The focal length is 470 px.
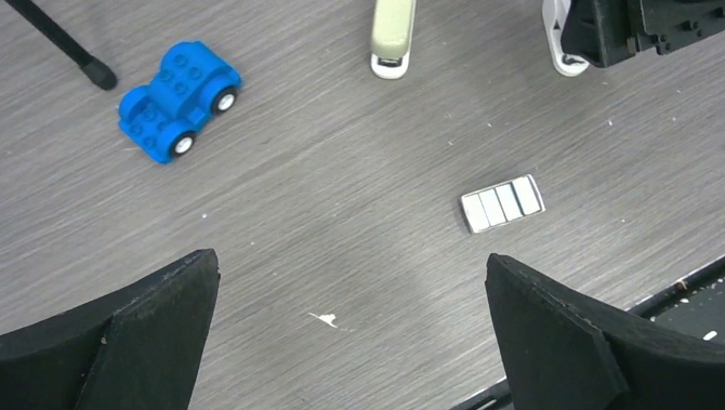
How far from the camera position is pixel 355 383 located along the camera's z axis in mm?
347

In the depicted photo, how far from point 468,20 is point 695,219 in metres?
0.23

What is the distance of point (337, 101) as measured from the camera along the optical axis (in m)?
0.38

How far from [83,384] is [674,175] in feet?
1.33

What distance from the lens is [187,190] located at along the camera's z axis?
374 mm

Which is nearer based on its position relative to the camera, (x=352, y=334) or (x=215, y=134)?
(x=352, y=334)

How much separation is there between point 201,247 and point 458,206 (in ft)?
0.67

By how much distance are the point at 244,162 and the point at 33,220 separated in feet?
0.59

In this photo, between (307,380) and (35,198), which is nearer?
(307,380)

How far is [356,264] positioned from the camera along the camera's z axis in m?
0.36

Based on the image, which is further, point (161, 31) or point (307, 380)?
point (161, 31)

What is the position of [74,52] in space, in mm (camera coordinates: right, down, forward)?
(-224, -118, 356)

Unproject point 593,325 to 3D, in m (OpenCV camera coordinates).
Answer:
(0.042, 0.022, 0.085)

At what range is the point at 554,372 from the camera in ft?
0.32

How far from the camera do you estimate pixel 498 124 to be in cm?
37.1

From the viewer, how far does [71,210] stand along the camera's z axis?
376mm

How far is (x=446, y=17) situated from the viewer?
38.6 centimetres
